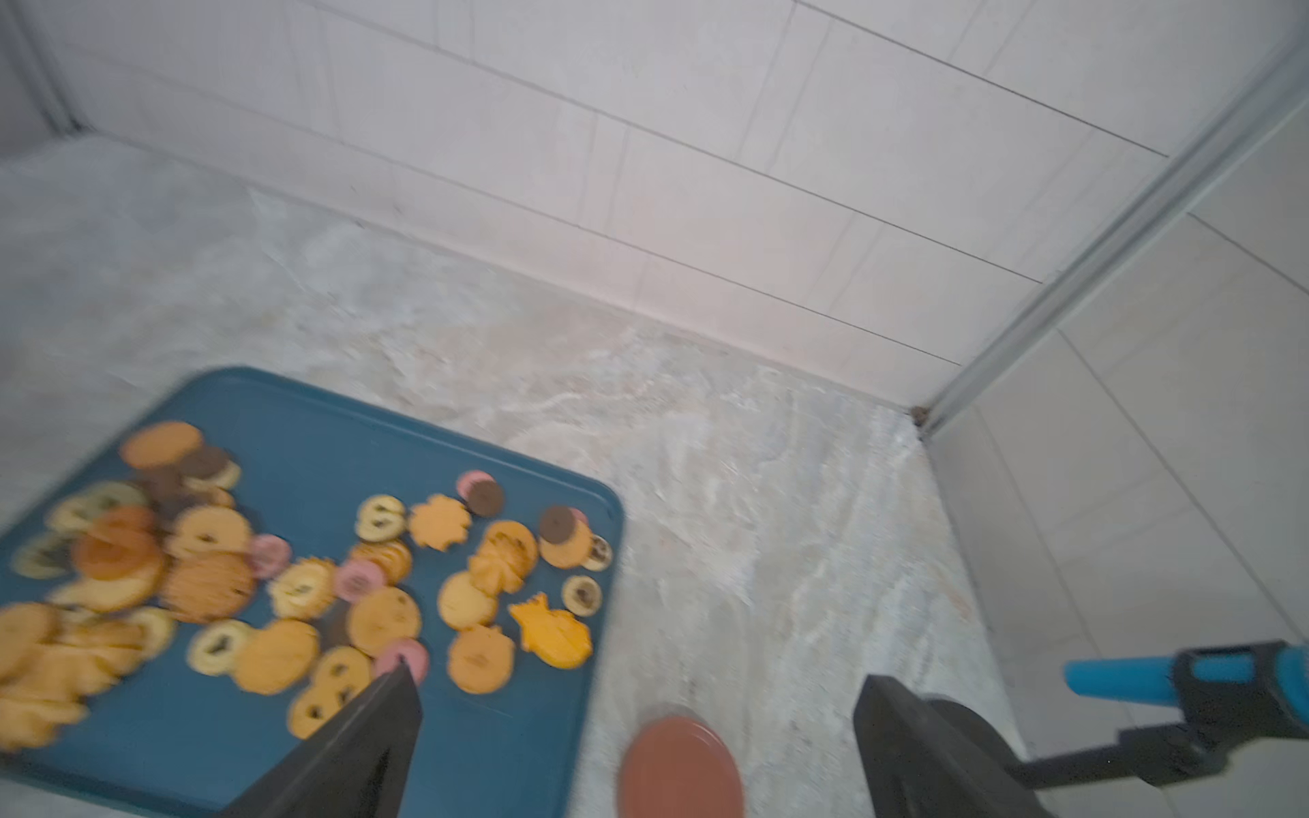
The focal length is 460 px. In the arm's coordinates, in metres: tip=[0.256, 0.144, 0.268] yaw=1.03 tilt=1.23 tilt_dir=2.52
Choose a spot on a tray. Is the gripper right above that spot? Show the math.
Tray: pixel (179, 739)
Going straight down, the gripper lands: below the image
Gap right in the image ≈ -0.212 m
Gap up in the image ≈ 0.031 m
Image right, in the arm's axes = (cos(yaw), sin(yaw)) = (cos(1.03), sin(1.03)) = (0.515, 0.857)
Image up, in the arm's axes = (-sin(yaw), cos(yaw)) = (-0.857, 0.515)
Move = gap right × image right + gap up × image up = -0.212 × (0.515, 0.857) + 0.031 × (-0.857, 0.515) = (-0.136, -0.166) m
New position = tip + move = (0.256, 0.144) + (-0.136, -0.166) = (0.120, -0.022) m
Distance to move = √((-0.136)² + (-0.166)²) = 0.215 m
Lined up (within 0.02 m)? 0.215 ≥ 0.02, so no
